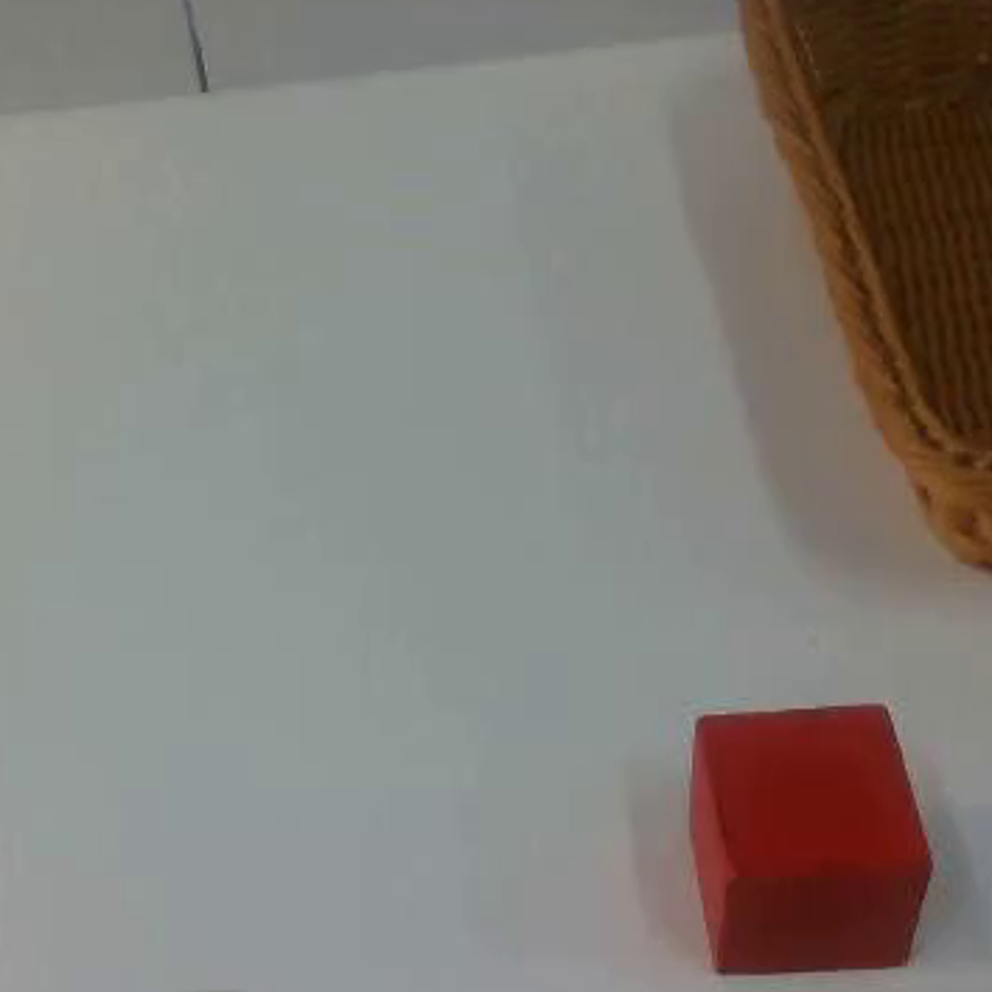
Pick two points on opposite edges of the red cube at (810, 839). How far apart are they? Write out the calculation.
Real size ~ 6.6 cm
Edge pixels: (802, 709), (819, 967)
Apparent size = sqrt((819 - 802)**2 + (967 - 709)**2) = 259 px
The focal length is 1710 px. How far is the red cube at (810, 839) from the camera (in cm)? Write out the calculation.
Distance = focal length * real size / apparent size = 1710 * 6.6 / 259 = 43.6 cm
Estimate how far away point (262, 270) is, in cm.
67.8
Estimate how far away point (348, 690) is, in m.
0.53
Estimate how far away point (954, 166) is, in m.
0.64
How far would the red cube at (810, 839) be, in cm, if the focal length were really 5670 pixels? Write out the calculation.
Distance = focal length * real size / apparent size = 5670 * 6.6 / 259 = 144.5 cm
